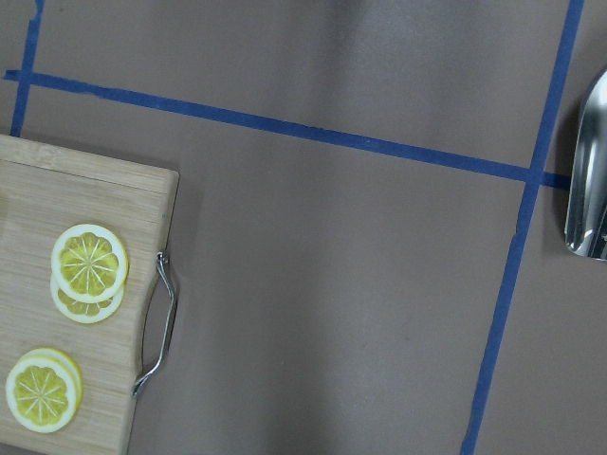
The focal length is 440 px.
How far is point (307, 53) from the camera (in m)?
0.33
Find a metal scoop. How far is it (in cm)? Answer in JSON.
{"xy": [586, 210], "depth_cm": 30.2}
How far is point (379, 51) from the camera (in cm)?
32.7
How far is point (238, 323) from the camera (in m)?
0.35
